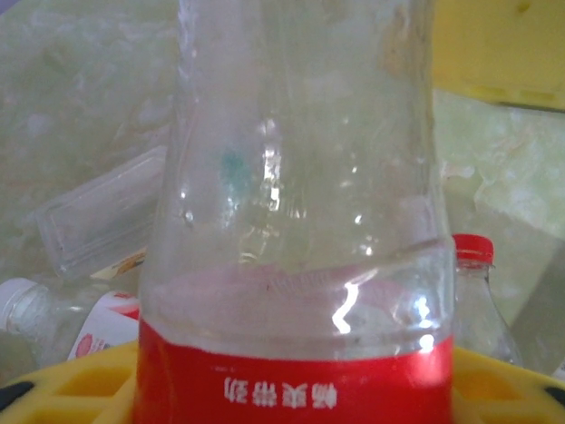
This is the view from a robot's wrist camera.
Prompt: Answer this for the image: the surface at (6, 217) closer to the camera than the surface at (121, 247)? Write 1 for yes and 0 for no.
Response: 0

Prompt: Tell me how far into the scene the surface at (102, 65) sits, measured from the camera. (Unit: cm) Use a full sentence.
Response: The distance from the camera to the surface at (102, 65) comes out to 31.3 cm.

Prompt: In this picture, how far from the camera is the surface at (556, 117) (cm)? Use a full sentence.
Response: As far as I can tell, the surface at (556, 117) is 29.2 cm from the camera.

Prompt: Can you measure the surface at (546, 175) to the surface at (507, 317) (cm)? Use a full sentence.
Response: A straight line from the surface at (546, 175) to the surface at (507, 317) would be 11.7 cm long.

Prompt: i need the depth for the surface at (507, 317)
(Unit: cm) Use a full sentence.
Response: The surface at (507, 317) is at a depth of 25.1 cm.

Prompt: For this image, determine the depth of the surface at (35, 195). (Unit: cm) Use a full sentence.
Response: Looking through the camera, the surface at (35, 195) is about 28.1 cm away.

